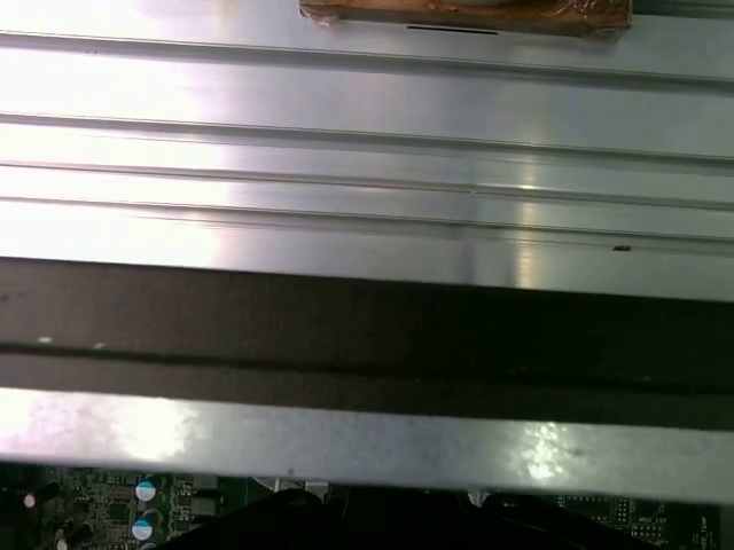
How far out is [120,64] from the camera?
220mm

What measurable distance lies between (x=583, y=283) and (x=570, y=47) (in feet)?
0.382

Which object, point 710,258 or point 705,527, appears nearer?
point 705,527

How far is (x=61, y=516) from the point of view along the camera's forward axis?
18.3 centimetres

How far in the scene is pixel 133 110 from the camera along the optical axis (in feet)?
0.724

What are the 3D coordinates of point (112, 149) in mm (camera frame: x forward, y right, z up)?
(222, -124, 64)

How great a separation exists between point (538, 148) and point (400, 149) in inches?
2.66

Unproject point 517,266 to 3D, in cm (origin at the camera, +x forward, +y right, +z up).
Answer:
(22.5, 7.6, 0.7)

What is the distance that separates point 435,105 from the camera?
8.73 inches

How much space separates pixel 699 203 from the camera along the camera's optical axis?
8.91 inches

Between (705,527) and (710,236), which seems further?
(710,236)

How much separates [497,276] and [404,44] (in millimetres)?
122

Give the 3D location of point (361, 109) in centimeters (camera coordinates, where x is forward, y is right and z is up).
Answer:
(22.1, -0.1, 8.3)

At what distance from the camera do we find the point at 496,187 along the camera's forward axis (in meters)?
0.225

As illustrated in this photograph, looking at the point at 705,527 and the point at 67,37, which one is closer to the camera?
the point at 705,527

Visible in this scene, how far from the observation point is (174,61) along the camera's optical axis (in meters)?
0.221

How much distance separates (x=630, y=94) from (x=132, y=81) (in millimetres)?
245

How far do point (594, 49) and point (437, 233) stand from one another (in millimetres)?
119

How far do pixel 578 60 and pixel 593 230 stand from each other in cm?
8.4

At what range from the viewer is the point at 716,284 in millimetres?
226

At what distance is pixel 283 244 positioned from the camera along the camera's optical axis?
0.735 ft
